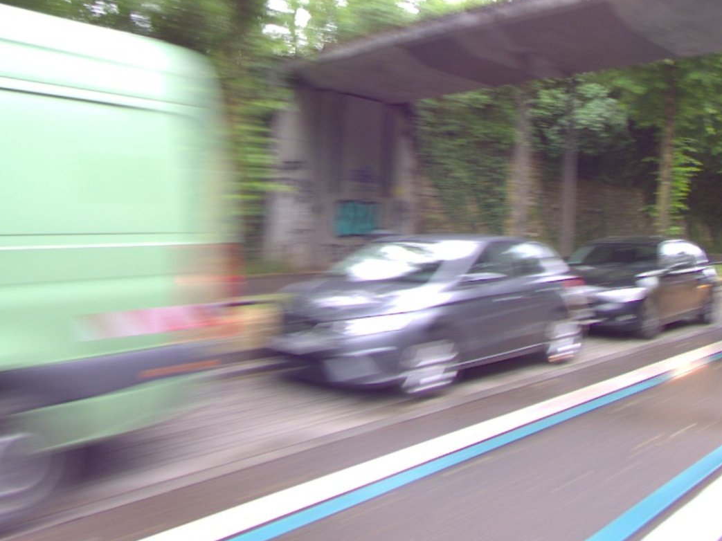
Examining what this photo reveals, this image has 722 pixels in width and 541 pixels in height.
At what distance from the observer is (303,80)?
1620 centimetres

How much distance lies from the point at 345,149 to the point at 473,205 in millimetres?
7041

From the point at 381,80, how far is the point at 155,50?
41.6 feet

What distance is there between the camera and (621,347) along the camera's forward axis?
937 cm

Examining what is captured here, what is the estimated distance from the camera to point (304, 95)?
638 inches

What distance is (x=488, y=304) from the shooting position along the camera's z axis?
269 inches

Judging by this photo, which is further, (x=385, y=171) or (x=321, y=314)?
(x=385, y=171)

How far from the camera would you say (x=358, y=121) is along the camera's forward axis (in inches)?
682

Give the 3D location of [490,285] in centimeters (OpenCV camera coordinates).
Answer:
(125, 13, 703)

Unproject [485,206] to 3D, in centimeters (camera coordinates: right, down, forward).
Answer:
(405, -208, 2337)

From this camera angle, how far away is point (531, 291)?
24.6ft

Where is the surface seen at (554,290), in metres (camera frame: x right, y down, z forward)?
(2.06, 0.19, 7.86)

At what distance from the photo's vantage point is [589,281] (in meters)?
10.3

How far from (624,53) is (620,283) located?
5390mm

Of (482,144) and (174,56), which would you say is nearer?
(174,56)

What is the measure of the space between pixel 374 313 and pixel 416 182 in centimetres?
1410

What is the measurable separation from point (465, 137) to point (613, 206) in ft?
39.0

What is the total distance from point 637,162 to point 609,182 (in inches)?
233

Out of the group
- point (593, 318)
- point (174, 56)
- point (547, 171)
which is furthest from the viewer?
point (547, 171)

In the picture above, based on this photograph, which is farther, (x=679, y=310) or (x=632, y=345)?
(x=679, y=310)

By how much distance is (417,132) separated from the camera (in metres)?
19.5

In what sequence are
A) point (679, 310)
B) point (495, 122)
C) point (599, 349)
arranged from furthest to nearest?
point (495, 122) → point (679, 310) → point (599, 349)

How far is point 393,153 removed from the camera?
18491 millimetres
